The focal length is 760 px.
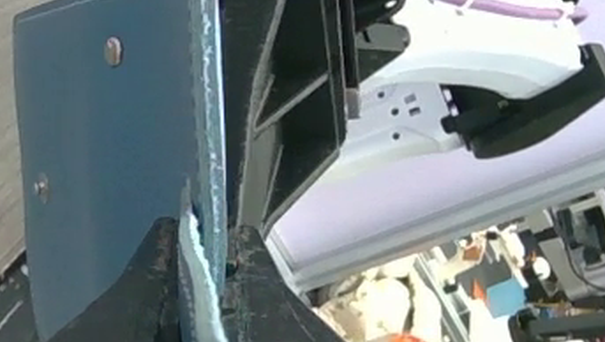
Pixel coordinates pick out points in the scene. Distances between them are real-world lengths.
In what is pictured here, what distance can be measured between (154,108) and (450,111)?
0.45 m

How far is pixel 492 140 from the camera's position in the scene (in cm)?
55.0

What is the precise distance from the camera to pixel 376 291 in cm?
102.0

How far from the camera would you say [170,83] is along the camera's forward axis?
0.440 feet

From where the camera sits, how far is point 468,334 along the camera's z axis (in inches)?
61.59

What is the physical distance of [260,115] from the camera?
7.78 inches

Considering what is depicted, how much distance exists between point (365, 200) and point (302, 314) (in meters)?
0.88

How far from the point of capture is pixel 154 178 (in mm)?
139

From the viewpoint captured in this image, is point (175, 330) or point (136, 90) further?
point (136, 90)

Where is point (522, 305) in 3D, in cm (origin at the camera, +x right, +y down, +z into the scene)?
(42.9, 26.5, 158.2)

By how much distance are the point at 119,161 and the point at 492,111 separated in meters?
0.43

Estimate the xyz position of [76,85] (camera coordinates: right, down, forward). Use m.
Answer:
(-0.047, -0.018, 0.154)

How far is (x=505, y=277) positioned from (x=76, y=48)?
1.50 metres

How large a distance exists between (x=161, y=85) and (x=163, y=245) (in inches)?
1.20

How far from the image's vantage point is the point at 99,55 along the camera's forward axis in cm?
14.8

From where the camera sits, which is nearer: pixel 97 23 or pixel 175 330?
pixel 175 330

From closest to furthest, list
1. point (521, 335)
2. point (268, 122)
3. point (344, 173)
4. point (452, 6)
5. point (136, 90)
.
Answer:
point (136, 90) < point (268, 122) < point (452, 6) < point (344, 173) < point (521, 335)

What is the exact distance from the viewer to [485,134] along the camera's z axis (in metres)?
0.55

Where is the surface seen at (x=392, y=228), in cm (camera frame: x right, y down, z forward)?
(10.9, 7.1, 98.0)

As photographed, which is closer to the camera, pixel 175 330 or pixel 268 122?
pixel 175 330

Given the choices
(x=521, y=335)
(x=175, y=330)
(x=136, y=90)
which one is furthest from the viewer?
(x=521, y=335)

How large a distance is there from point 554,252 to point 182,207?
101.1 cm

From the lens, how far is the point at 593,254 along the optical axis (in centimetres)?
108.4
